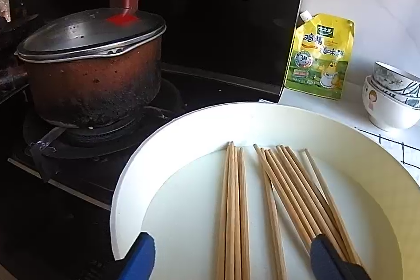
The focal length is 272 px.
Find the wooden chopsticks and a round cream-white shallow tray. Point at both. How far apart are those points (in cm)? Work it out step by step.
Wooden chopsticks: at (234, 251), depth ≈ 22.2 cm
Round cream-white shallow tray: at (127, 180), depth ≈ 20.3 cm
Gap in the image plane ≈ 10.4 cm
Depth gap = 22.2 - 20.3 = 1.9 cm
Distance = √(gap in the image plane² + depth gap²) = √(10.4² + 1.9²) = 10.6 cm
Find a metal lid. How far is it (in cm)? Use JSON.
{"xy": [78, 33], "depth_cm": 22.6}
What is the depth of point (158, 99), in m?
0.350
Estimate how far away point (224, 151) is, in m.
0.324
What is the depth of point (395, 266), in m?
0.227
